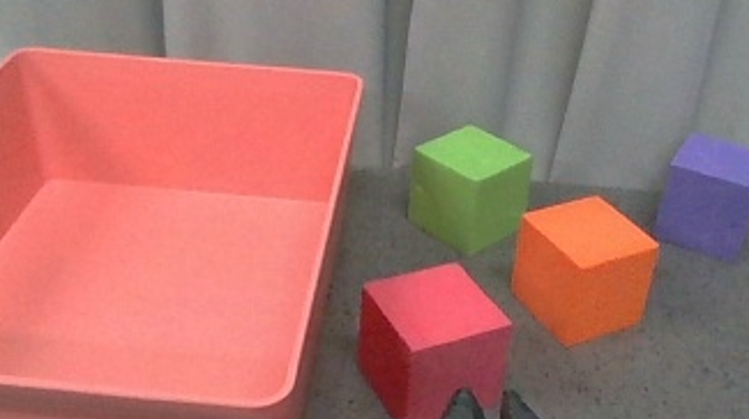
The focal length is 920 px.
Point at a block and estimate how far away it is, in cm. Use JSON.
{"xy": [586, 263], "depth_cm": 52.9}
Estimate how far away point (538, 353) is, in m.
0.55
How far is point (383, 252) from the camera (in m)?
0.65
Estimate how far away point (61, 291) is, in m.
0.57
